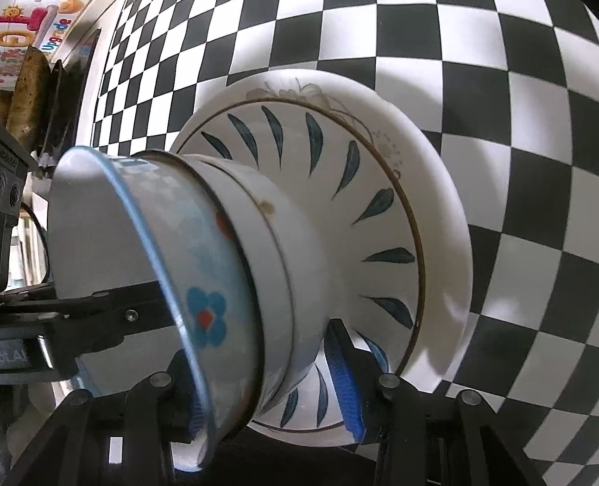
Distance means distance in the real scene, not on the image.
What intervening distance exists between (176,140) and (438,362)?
0.217 m

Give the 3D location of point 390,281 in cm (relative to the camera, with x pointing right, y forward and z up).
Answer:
(4.3, 12.9, -1.8)

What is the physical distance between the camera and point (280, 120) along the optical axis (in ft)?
0.483

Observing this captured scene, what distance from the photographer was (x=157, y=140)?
0.833 feet

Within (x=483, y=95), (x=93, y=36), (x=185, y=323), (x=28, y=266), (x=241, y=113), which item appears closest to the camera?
(x=185, y=323)

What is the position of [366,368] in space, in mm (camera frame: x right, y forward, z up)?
(23, 88, -41)

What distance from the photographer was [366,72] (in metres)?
0.146

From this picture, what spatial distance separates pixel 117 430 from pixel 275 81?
6.82 inches

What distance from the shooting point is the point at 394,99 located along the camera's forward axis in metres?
0.141

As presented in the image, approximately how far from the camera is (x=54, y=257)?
0.116m

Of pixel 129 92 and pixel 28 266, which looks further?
pixel 28 266

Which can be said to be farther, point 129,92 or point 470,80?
point 129,92

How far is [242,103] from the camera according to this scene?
15.6cm

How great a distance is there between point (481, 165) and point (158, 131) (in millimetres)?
280

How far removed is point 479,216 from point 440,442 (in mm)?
108

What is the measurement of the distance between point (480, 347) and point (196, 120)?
0.227m

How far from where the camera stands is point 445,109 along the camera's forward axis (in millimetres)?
127

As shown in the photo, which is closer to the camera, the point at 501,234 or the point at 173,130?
the point at 501,234

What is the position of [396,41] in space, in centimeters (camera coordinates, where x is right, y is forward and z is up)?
(6.1, 13.2, 12.0)

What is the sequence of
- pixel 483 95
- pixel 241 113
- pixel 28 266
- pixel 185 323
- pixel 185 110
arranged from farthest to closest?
1. pixel 28 266
2. pixel 185 110
3. pixel 241 113
4. pixel 483 95
5. pixel 185 323

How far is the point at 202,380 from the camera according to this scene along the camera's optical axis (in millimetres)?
60

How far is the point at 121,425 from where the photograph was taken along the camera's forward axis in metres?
0.056

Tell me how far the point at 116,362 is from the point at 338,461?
17.8 centimetres
